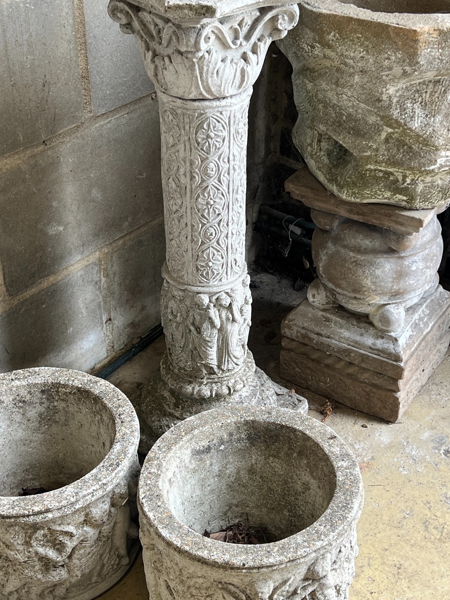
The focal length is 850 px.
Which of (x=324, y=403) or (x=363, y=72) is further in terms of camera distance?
(x=324, y=403)

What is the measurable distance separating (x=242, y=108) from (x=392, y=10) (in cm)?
103

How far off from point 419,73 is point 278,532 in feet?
4.78

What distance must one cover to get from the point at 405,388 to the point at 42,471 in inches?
52.6

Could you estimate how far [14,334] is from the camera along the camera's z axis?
296 centimetres

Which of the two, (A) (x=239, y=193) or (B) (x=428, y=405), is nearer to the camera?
(A) (x=239, y=193)

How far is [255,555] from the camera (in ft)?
6.76

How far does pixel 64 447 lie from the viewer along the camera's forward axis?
2.78 m

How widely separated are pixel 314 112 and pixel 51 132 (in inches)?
34.0

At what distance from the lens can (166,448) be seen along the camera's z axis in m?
2.41

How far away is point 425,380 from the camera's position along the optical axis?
10.9ft

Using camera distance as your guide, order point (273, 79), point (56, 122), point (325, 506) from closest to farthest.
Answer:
point (325, 506) → point (56, 122) → point (273, 79)

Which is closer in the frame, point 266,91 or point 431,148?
point 431,148

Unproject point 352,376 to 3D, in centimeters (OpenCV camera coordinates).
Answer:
(48, 29, 318)

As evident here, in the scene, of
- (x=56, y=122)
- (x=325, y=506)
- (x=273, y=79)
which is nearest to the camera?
(x=325, y=506)

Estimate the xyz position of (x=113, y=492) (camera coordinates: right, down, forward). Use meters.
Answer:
(-0.31, 0.53, 2.35)

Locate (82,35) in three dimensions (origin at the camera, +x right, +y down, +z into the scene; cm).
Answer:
(-46, -86, 276)

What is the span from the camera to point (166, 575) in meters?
2.20

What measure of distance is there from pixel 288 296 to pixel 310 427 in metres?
1.42

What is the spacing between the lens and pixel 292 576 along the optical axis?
2.11m

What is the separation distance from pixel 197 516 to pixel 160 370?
2.08 ft

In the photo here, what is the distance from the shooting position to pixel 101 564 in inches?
97.3

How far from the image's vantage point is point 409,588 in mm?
2545
